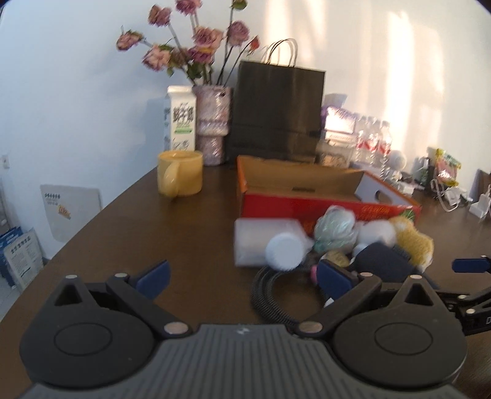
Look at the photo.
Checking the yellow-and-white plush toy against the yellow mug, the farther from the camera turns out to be the yellow mug.
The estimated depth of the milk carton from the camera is five hundred sixty-one millimetres.
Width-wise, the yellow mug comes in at ninety-two millimetres.
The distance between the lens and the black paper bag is six hundred four millimetres.
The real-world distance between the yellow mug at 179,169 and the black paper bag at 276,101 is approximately three hundred sixty-three millimetres.
